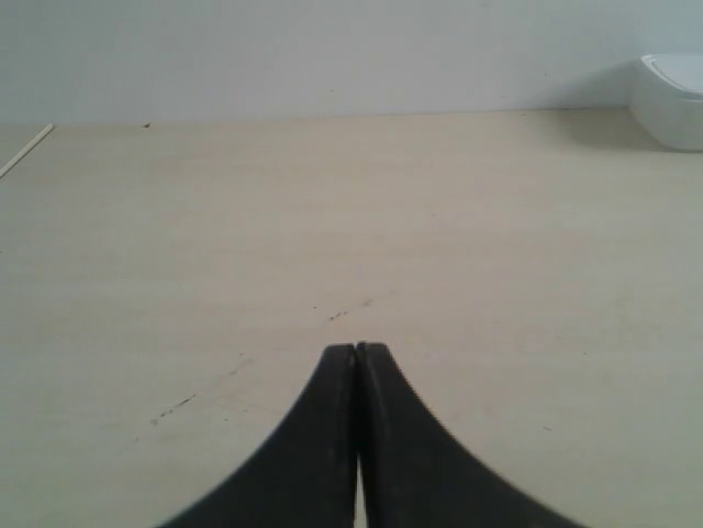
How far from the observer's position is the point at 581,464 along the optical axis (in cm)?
28.9

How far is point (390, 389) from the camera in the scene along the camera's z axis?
0.307 feet

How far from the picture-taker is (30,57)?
641mm

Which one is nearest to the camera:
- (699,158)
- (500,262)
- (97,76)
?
(500,262)

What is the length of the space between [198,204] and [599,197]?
38.0cm

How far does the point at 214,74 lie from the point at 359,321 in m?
0.406

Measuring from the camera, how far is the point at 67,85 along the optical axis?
2.170 ft

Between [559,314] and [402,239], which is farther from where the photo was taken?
[402,239]

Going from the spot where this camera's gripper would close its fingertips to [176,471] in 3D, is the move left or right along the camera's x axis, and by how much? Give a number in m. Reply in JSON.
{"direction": "left", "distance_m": 0.095}

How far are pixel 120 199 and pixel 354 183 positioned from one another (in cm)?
23.3

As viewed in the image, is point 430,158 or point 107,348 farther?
point 430,158

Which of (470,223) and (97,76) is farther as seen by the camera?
(97,76)

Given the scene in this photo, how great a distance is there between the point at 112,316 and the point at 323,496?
37.8 centimetres

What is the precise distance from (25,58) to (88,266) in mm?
345

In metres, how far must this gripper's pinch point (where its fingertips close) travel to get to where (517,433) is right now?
0.221

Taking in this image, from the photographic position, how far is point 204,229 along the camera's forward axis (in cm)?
49.1

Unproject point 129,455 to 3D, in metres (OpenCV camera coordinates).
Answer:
(-0.123, 0.120, 0.304)

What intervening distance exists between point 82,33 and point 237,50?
0.175m

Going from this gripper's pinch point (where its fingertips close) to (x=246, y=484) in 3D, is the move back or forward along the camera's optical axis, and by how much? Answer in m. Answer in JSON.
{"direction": "back", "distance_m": 0.053}

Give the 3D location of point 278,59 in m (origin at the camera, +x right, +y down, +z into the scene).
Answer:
(-0.083, -0.211, 0.638)

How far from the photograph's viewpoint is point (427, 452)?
75 millimetres

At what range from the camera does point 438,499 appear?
0.206ft

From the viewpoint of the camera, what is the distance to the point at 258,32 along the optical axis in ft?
2.030

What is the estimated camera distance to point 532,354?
35.3cm

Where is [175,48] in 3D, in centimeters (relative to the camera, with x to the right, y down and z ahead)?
(-20.2, -22.1, 63.2)

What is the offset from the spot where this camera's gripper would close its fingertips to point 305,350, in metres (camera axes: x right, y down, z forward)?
(-0.031, 0.043, 0.244)

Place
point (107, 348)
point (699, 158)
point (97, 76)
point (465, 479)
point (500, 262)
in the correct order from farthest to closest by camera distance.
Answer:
point (97, 76), point (699, 158), point (500, 262), point (107, 348), point (465, 479)
